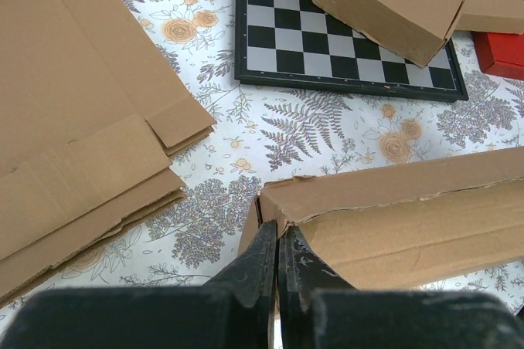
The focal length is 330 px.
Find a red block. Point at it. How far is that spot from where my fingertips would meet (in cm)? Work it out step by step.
Where the fingertips would meet: pixel (282, 230), depth ≈ 14.9 cm
Red block: pixel (506, 55), depth ≈ 49.3 cm
Ahead = object depth − fingertip depth = 49.3 − 14.9 = 34.4 cm
Right of the fingertips ≈ 33.1 cm
Down from the fingertips ≈ -22.0 cm
Straight-line distance = √(ahead² + right² + down²) = √(34.4² + 33.1² + (-22.0)²) = 52.6 cm
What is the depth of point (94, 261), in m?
0.308
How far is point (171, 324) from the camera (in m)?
0.031
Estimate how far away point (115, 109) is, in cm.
35.2
